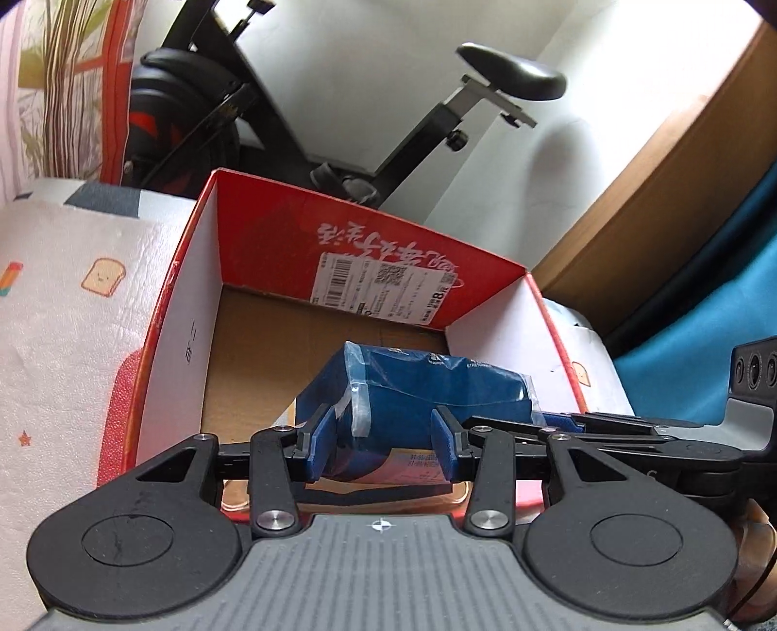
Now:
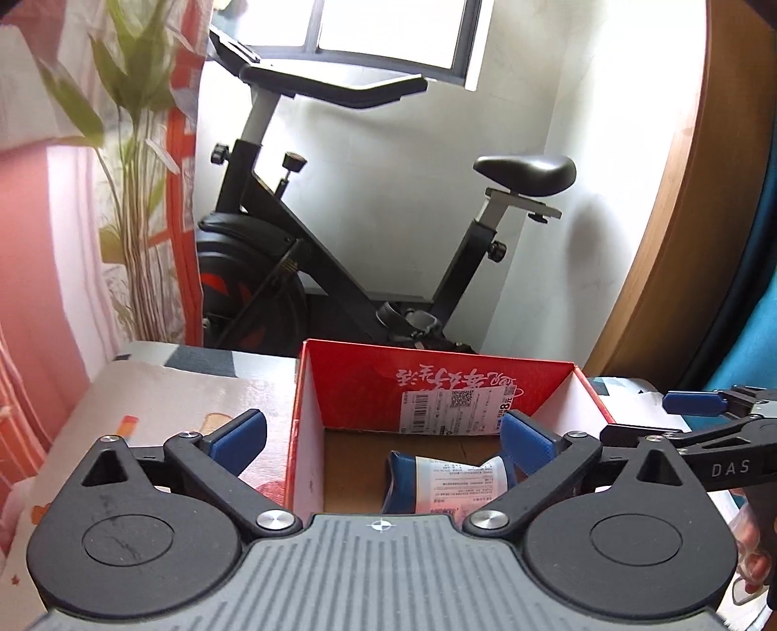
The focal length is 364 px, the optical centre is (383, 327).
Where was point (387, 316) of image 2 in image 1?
[323, 177]
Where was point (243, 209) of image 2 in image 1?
[193, 46]
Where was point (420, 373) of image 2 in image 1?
[347, 233]
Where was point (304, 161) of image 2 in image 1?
[272, 5]
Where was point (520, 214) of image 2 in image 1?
[492, 111]
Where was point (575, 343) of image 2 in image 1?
[518, 256]
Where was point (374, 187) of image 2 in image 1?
[341, 49]
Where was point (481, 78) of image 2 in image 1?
out of view
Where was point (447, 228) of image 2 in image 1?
[409, 108]
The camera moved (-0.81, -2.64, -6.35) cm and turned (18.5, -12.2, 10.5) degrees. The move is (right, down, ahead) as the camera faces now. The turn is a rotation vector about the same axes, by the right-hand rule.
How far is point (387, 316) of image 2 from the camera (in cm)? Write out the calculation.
In image 1: (323, 177)
Lens distortion: too large to triangulate
Estimated depth ≈ 71.7 cm
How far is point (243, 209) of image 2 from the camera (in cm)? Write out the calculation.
In image 1: (193, 46)
Lens distortion: too large to triangulate
Estimated depth ≈ 76.5 cm
